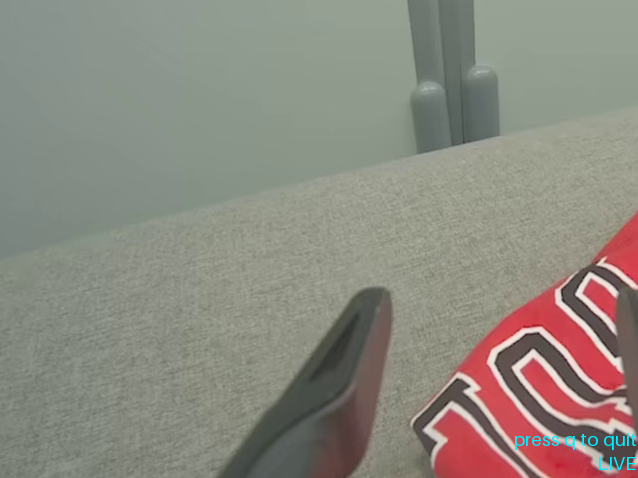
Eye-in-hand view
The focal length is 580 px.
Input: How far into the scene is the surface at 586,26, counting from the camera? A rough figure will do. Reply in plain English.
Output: 0.57 m from the camera.
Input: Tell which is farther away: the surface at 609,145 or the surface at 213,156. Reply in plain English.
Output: the surface at 213,156
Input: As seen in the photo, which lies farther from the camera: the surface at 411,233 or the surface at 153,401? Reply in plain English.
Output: The farther one is the surface at 411,233.
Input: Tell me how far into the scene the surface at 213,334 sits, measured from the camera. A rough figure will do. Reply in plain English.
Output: Somewhere near 0.22 m.
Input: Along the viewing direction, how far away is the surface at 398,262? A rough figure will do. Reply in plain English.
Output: Approximately 0.23 m.
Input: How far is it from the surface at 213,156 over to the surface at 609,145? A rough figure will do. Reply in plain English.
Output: Roughly 0.41 m in a straight line.
